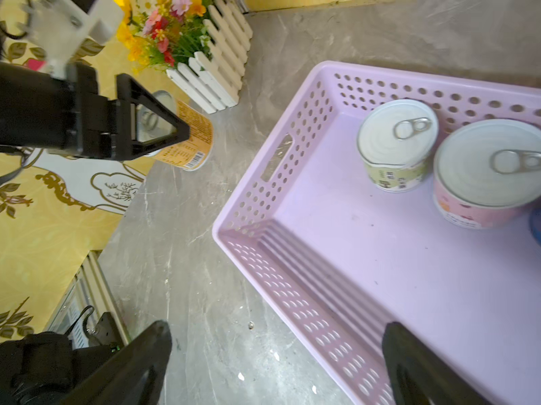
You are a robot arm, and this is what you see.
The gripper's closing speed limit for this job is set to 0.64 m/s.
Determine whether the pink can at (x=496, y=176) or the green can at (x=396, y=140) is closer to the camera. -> The pink can
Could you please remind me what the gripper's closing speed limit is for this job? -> 0.64 m/s
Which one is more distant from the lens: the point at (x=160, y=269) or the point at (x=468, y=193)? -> The point at (x=160, y=269)
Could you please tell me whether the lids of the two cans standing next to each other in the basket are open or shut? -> The lids of both cans are shut.
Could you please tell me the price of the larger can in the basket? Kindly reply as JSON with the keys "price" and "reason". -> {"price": null, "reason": "The price can't be told from the photo."}
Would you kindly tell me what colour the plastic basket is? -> The plastic basket is light purple.
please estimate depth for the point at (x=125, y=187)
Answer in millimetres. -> 613 millimeters
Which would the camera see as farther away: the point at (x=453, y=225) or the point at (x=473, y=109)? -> The point at (x=453, y=225)
